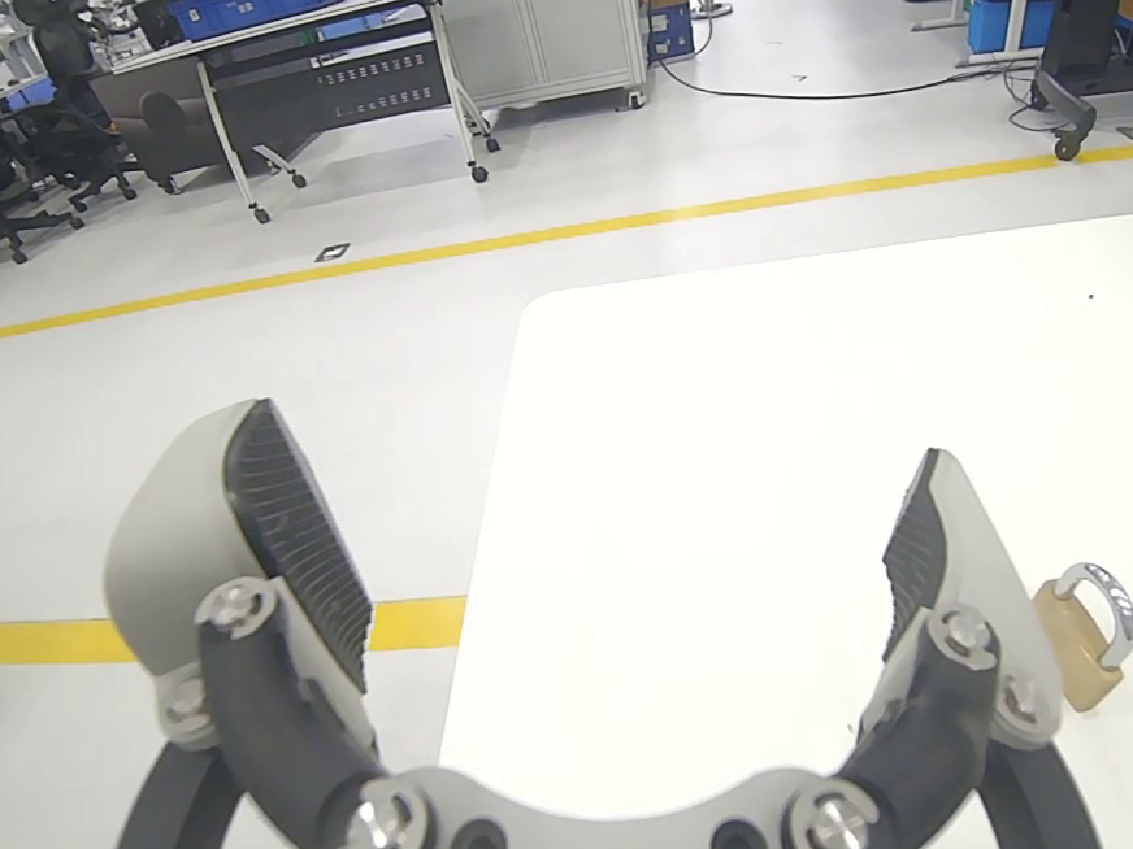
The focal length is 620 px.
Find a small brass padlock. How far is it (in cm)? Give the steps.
Position in the image: (1080, 636)
Endpoints: (1070, 567), (1112, 688)
Size in the image = sqrt((1112 - 1070)^2 + (688 - 567)^2) = 128 px
True size ≈ 5.0 cm
Depth = focal length * true size / size in the image = 620 * 5.0 / 128 = 24.2 cm
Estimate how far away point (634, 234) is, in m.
2.065
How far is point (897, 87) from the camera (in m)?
2.589
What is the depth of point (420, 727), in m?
0.988
